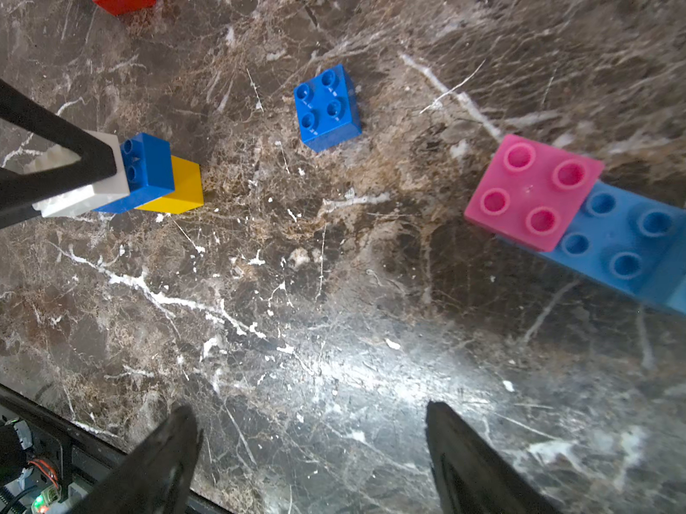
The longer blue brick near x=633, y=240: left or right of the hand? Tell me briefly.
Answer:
Looks like right.
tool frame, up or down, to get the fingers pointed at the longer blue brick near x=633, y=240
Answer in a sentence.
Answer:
It's up.
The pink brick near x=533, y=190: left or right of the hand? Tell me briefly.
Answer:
Looks like right.
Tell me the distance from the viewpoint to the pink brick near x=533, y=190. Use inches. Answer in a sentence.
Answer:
It's 4.1 inches away.
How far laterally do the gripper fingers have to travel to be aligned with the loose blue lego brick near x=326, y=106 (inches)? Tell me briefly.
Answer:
Around 0.3 inches right.
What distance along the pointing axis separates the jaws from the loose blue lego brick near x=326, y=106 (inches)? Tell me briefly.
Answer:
Something like 4.4 inches.
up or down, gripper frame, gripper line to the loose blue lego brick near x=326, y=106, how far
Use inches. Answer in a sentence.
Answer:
Shift 3.4 inches up to line up.
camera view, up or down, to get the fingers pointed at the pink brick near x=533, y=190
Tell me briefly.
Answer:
Up from the camera's view.
